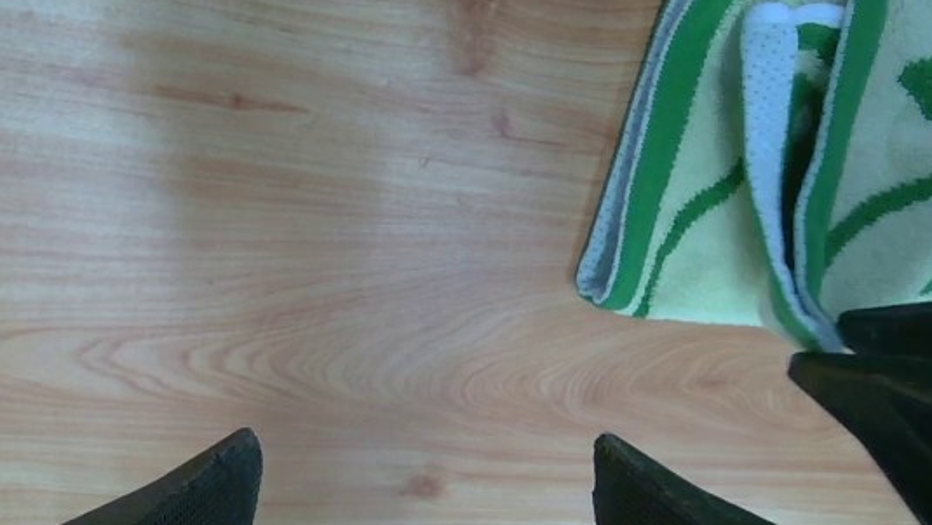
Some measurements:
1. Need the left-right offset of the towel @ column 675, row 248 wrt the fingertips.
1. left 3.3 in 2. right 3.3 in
2. right 3.3 in
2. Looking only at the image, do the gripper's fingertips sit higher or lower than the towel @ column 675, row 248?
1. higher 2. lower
2. lower
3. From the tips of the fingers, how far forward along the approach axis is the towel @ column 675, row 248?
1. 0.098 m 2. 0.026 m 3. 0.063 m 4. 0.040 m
1. 0.098 m
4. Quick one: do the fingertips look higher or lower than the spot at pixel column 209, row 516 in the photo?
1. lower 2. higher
2. higher
